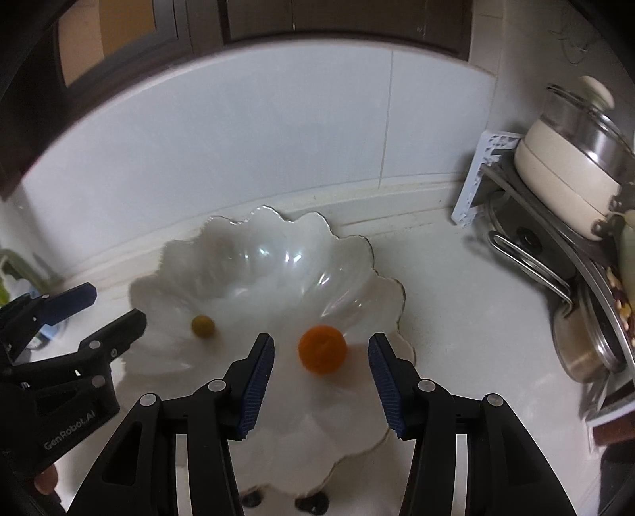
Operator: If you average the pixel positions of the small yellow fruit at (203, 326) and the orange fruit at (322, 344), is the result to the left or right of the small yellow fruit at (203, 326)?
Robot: right
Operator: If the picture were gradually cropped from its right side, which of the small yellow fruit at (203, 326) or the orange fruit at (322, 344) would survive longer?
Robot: the small yellow fruit
